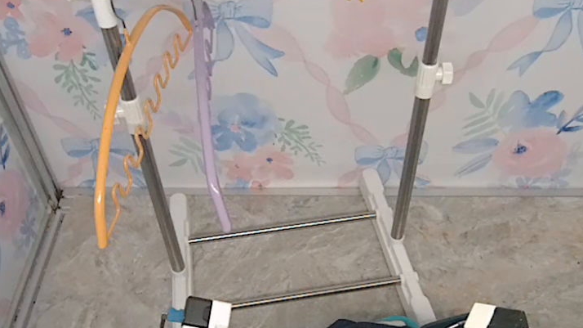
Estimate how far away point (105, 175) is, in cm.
66.2
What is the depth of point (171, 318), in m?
0.621
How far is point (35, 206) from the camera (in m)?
1.236
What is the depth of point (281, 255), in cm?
114.0
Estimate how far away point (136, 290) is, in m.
1.085
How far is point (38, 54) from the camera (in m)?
1.031
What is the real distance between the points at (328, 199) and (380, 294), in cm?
24.6
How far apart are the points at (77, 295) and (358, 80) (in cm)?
62.6
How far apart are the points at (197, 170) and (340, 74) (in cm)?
35.5
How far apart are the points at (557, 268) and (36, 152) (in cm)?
100.8
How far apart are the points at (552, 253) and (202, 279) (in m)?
0.651
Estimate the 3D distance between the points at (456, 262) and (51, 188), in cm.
81.8
